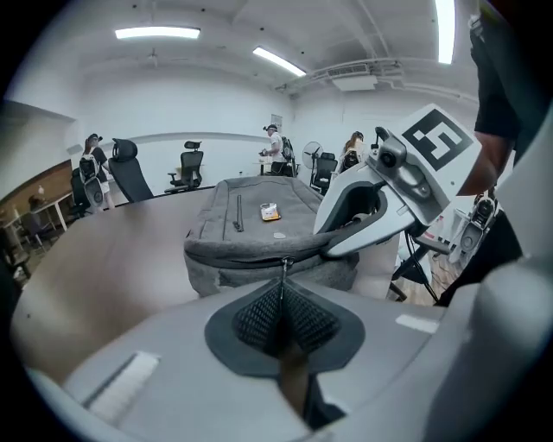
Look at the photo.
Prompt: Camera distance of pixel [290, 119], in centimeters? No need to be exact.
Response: 382 cm

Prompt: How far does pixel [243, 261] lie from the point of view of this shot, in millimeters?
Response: 125 mm

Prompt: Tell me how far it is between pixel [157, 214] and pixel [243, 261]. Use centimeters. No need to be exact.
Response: 43 cm

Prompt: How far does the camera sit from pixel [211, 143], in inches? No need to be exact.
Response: 107 in

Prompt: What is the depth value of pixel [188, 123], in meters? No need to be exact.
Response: 2.16 m

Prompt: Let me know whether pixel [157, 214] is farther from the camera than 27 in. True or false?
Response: false

